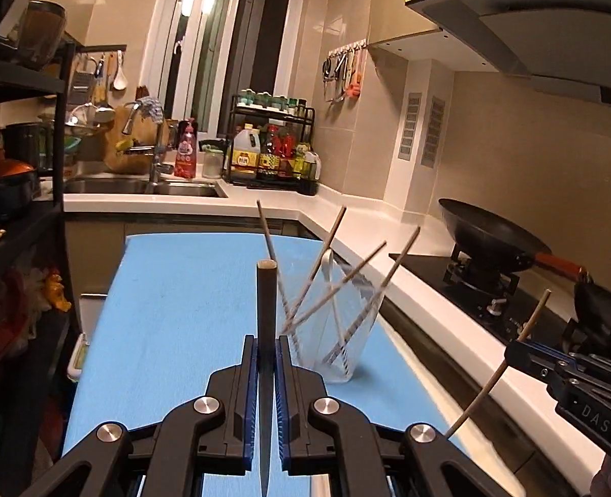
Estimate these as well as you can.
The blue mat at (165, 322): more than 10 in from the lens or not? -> Yes.
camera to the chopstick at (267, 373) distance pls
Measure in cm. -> 11
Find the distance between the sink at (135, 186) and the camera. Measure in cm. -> 119
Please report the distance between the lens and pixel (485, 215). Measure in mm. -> 859
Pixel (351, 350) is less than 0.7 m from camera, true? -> Yes.
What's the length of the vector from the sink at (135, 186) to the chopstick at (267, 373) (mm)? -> 1335
